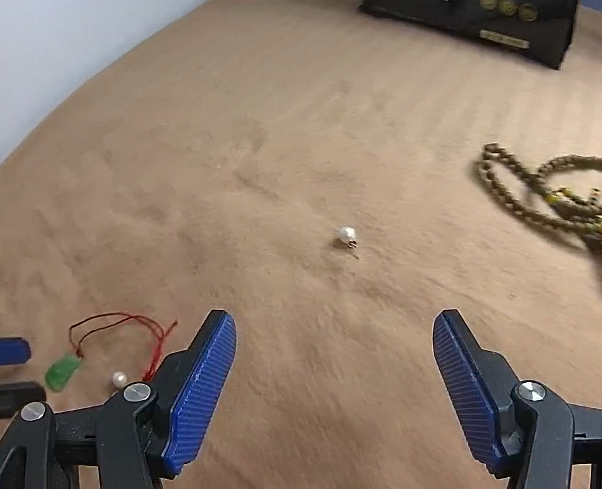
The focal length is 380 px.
In the actual world, point 340,112 is how far from point 218,303? (in inches) Digits only.
6.3
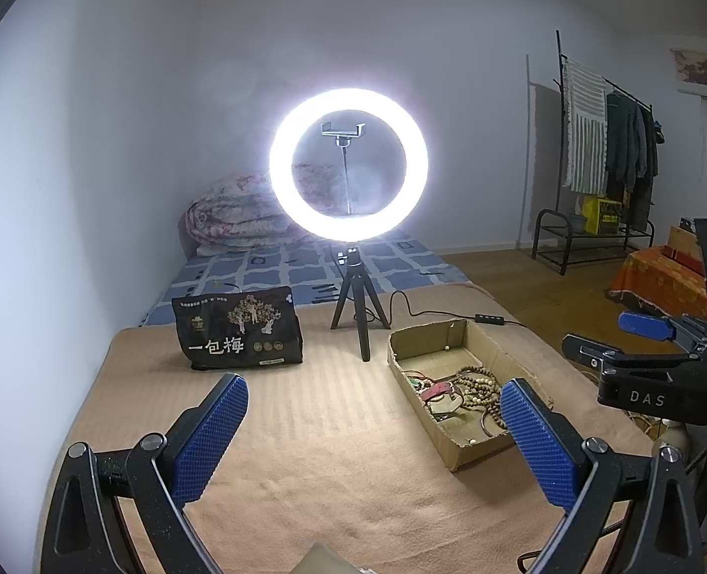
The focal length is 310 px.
In the actual world, point 396,311 is how far from point 610,171? (in inches) Digits only.
86.8
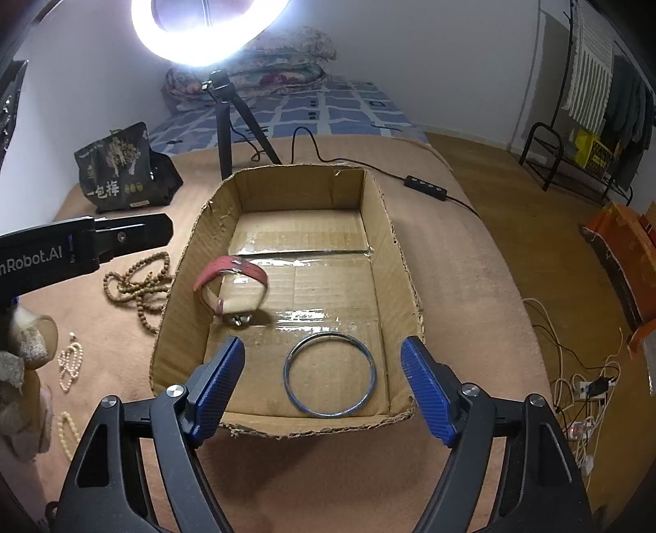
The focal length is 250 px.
In the actual world, point 320,487 is how far from point 352,128? (in inches) Digits only.
26.3
